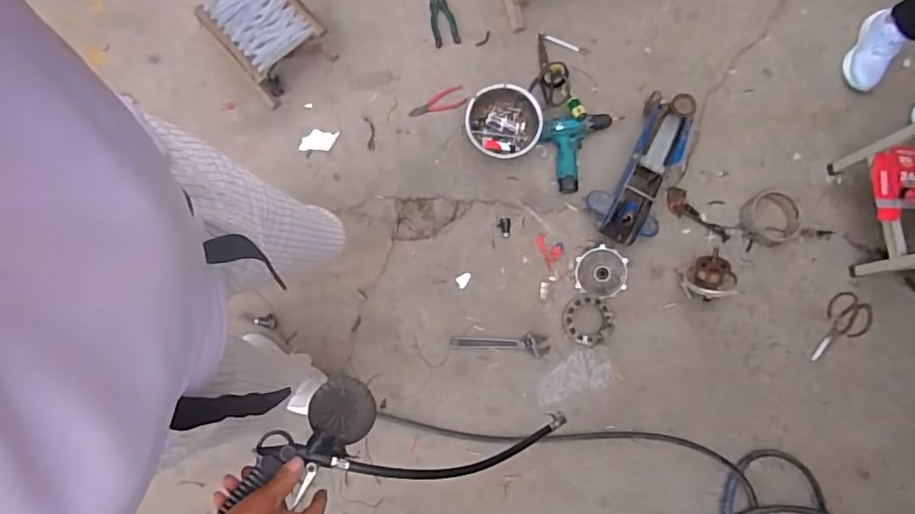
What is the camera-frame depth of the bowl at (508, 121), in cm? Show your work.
Edge pixels: (464, 121), (543, 121)
True size across the view ≈ 19.7 cm
Size in pixels = 543 - 464 = 79 px
Focal length ≈ 560 px
Depth = focal length * true size / size in pixels = 560 * 19.7 / 79 = 139.6 cm
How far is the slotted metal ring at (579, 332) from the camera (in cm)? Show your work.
Edge pixels: (561, 320), (613, 320)
True size across the view ≈ 12.3 cm
Size in pixels = 613 - 561 = 52 px
Depth = focal length * true size / size in pixels = 560 * 12.3 / 52 = 132.5 cm
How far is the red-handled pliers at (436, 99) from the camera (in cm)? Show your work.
Edge pixels: (410, 111), (461, 89)
True size across the view ≈ 14.2 cm
Size in pixels = sqrt((461 - 410)^2 + (111 - 89)^2) = 56 px
Depth = focal length * true size / size in pixels = 560 * 14.2 / 56 = 142.0 cm
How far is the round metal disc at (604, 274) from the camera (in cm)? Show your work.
Edge pixels: (573, 271), (628, 271)
True size across the view ≈ 13.1 cm
Size in pixels = 628 - 573 = 55 px
Depth = focal length * true size / size in pixels = 560 * 13.1 / 55 = 133.4 cm
